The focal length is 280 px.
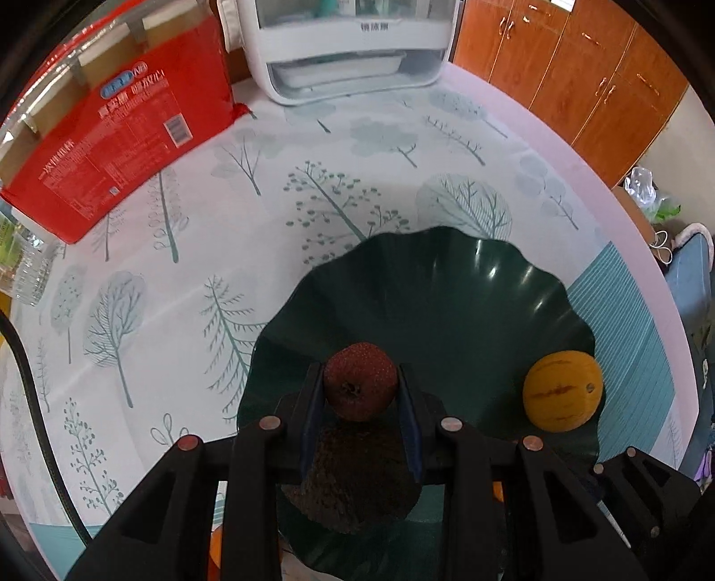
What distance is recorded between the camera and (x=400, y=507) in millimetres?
95

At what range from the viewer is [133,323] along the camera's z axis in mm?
171

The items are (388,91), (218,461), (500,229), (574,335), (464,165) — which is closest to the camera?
(218,461)

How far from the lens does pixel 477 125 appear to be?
0.259 m

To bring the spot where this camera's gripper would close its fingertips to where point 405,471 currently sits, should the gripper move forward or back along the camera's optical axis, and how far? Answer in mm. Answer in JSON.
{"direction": "back", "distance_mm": 32}

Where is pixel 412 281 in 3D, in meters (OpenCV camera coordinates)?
(0.035, -0.013, 0.170)

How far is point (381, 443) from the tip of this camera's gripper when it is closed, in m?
0.037

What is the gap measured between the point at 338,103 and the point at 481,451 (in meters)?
0.349

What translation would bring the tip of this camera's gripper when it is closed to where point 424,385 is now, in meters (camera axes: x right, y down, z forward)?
(0.041, 0.014, 0.023)

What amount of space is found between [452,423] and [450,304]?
103 mm

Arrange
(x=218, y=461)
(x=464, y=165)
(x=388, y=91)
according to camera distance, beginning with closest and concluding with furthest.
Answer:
(x=218, y=461), (x=464, y=165), (x=388, y=91)

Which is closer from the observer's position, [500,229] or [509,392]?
[509,392]

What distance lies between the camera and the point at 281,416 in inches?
3.37

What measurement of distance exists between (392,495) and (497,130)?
0.373 m

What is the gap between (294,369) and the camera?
147mm

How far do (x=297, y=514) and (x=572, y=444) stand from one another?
0.597 ft

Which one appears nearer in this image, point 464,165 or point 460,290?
point 460,290

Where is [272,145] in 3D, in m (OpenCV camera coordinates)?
(-0.084, -0.158, 0.236)

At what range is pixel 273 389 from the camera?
140 millimetres

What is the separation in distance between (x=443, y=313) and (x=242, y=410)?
5.20 inches

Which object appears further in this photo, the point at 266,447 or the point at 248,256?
the point at 248,256

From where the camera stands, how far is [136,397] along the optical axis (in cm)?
15.1

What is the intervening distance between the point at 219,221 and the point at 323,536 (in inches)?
9.38

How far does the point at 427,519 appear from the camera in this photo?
0.125m

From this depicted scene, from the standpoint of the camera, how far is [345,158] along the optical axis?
227mm

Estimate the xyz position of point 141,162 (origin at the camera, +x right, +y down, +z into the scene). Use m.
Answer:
(-0.232, -0.151, 0.200)

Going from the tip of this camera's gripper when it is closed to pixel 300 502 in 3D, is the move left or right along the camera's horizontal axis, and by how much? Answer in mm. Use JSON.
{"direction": "left", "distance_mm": 24}
